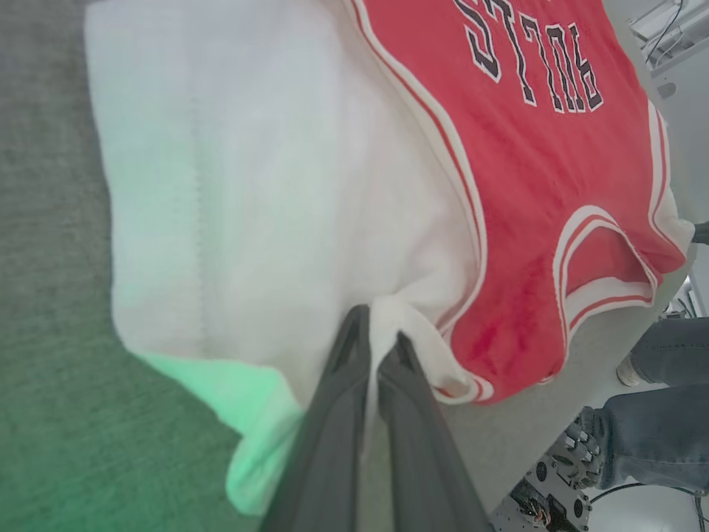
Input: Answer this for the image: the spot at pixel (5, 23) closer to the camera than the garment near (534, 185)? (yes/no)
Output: yes
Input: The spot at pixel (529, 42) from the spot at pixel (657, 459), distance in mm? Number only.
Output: 635
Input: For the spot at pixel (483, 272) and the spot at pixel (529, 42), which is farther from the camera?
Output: spot at pixel (529, 42)
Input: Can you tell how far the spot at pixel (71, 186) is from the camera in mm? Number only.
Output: 83
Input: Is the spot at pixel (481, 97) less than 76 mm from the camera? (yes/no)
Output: no
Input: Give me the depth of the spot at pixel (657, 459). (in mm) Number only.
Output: 508
